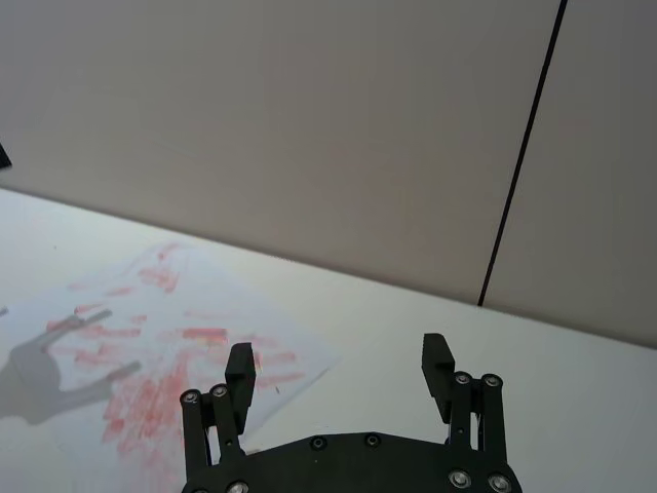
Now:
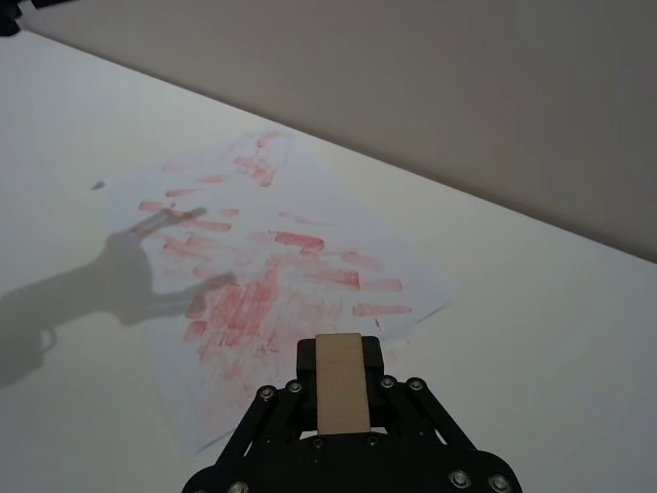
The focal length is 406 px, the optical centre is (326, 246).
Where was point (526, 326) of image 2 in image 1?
[393, 370]
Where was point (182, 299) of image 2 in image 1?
[97, 403]
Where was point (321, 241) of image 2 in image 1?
[225, 331]
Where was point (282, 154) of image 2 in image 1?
[183, 262]
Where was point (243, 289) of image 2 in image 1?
[157, 384]
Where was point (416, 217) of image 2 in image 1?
[302, 299]
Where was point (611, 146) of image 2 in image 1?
[427, 227]
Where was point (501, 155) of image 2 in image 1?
[359, 242]
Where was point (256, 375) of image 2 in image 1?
[175, 457]
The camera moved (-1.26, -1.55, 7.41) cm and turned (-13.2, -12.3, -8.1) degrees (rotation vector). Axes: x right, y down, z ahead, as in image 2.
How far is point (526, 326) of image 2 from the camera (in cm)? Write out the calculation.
In image 1: (393, 370)
Lens distortion: small
With the camera's turn undone = (393, 370) rotated by (13.2, 12.3, 8.1) degrees = (470, 291)
Shift in x = 470 − 526 = -56 px
Pixels from centre = 470 − 326 = 144 px
Depth = (focal length × move right − pixels from centre × move ahead) / shift = (406 × (-1.26) − 144 × 7.41) / (-56) = (-511.56 − 1067.04) / (-56) = -1578.6 / (-56) = 28.2 cm
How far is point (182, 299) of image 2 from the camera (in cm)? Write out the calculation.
In image 1: (97, 403)
Lens distortion: small
With the camera's turn undone = (97, 403) rotated by (13.2, 12.3, 8.1) degrees = (198, 271)
Shift in y = 271 − 299 = -28 px
Pixels from centre = 271 − 246 = 25 px
Depth = (focal length × move down − pixels from centre × move ahead) / shift = (406 × (-1.55) − 25 × 7.41) / (-28) = (-629.3 − 185.25) / (-28) = -814.55 / (-28) = 29.1 cm
